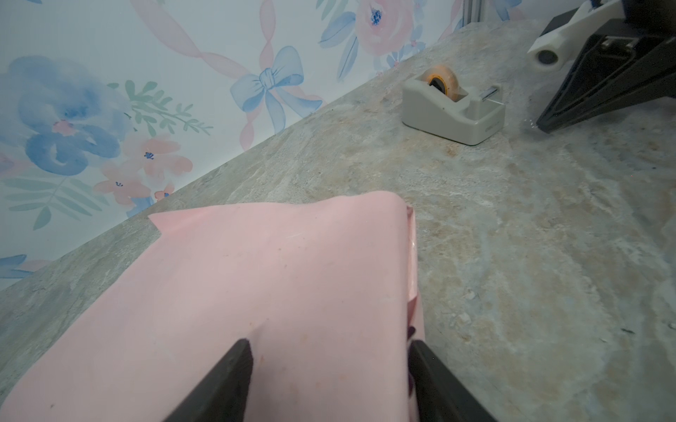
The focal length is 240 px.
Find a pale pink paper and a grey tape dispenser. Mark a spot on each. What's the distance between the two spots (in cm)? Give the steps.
Pale pink paper: pixel (274, 273), depth ~ 12.4 cm
Grey tape dispenser: pixel (453, 109), depth ~ 26.9 cm
Offset across the image ~ 22.0 cm
Depth offset = 26.9 - 12.4 = 14.5 cm
Distance = sqrt(offset across the image**2 + depth offset**2) = sqrt(22.0**2 + 14.5**2) = 26.3 cm
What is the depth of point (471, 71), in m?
0.388
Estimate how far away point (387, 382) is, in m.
0.078
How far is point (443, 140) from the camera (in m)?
0.289
